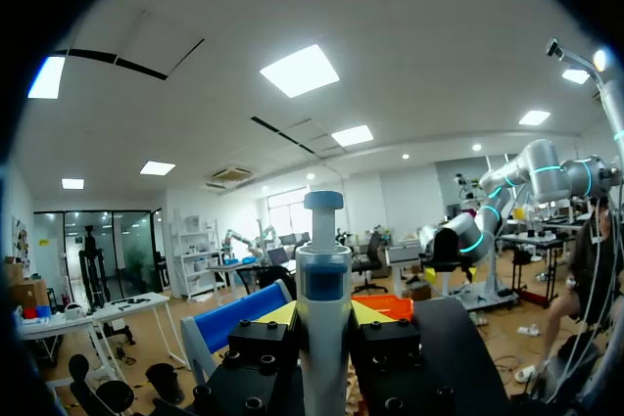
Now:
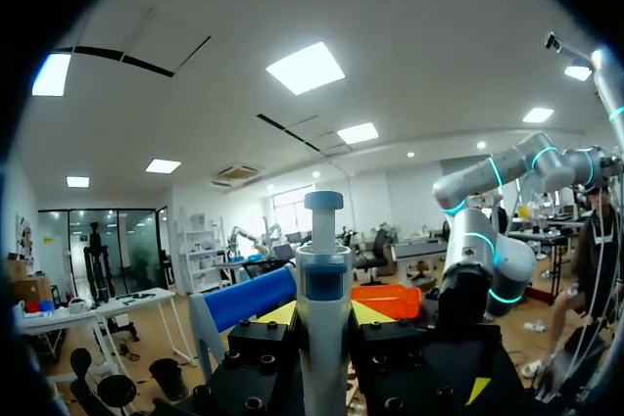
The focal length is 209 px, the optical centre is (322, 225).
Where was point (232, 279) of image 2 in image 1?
[227, 281]
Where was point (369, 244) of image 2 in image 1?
[364, 246]
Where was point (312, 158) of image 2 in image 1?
[307, 160]
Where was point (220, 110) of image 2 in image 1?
[214, 112]
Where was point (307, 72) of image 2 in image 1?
[301, 75]
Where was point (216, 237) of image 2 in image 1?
[211, 239]
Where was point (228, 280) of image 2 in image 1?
[223, 282]
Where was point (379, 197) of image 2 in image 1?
[374, 199]
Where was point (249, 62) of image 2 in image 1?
[243, 64]
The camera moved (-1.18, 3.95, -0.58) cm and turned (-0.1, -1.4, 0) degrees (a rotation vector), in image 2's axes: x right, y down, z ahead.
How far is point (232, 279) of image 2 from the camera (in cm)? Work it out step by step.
Match in image 1: (227, 281)
Lens distortion: too large to triangulate
Depth: about 482.8 cm
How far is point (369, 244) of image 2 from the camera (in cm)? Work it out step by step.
Match in image 1: (364, 246)
Lens distortion: small
Without the rotation = (364, 246) rotated by (0.1, 1.4, 0) degrees = (369, 246)
Shift in y = 246 - 244 = 2 px, too small to triangulate
Depth: about 432.1 cm
